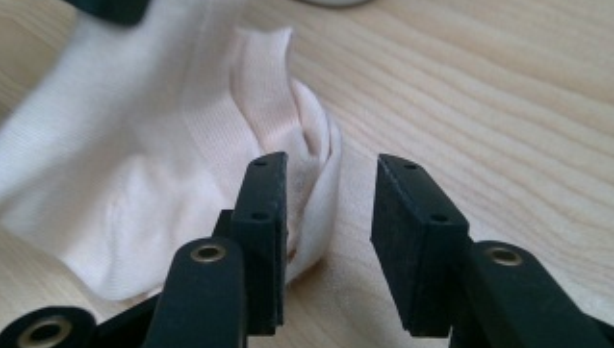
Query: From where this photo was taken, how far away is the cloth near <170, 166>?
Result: around 11.5cm
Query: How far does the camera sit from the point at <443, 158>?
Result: around 14.5cm
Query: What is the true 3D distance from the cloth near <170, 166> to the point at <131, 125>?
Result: around 1.6cm
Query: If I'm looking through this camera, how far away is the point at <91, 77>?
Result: around 10.4cm
